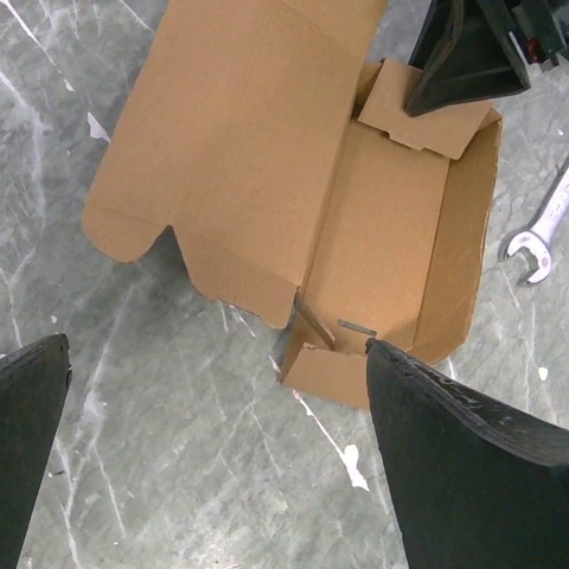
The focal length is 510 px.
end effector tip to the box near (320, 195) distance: 7.9 inches
